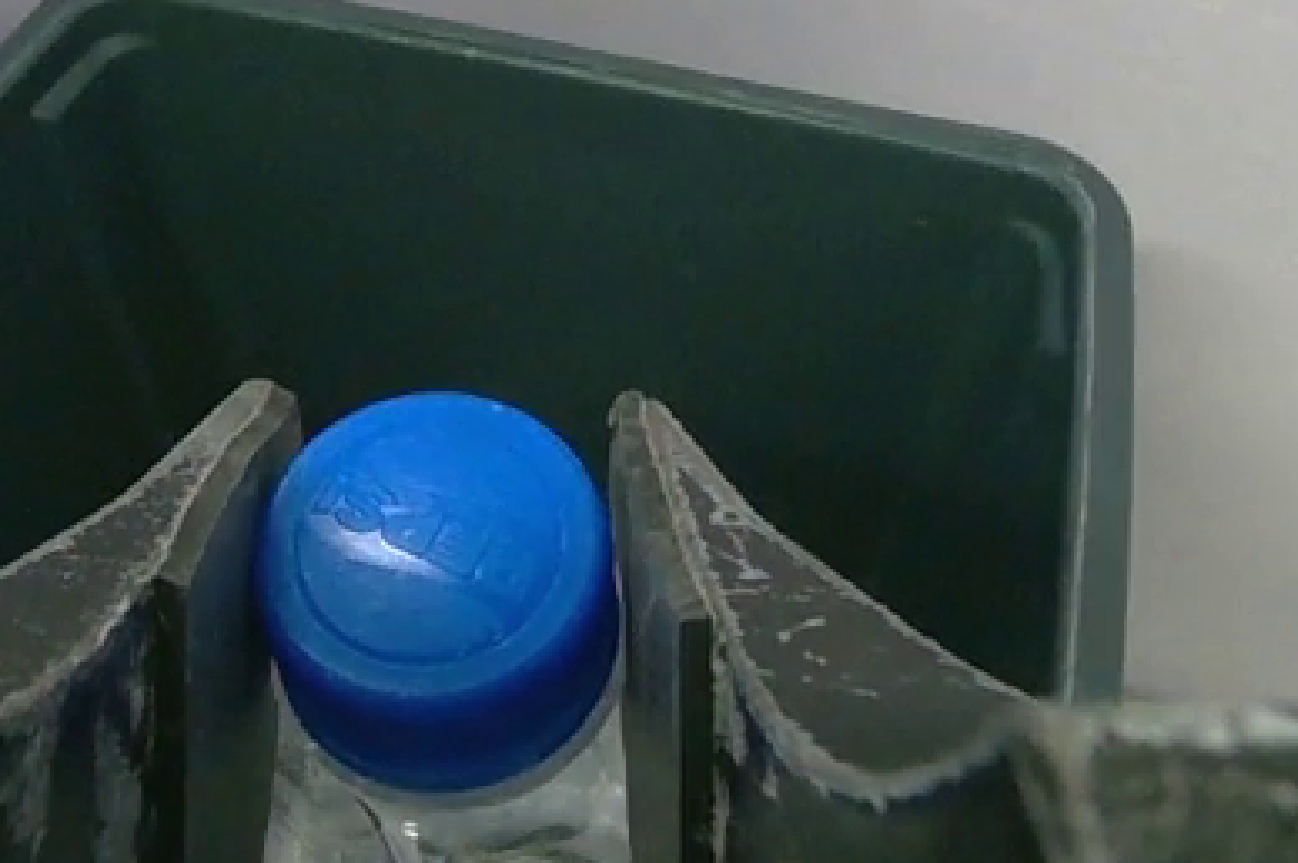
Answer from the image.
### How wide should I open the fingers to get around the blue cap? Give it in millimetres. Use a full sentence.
The real width of the blue cap is roughly 28 mm.

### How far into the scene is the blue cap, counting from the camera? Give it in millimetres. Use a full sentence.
From the viewpoint of this photo, the blue cap is 115 mm away.

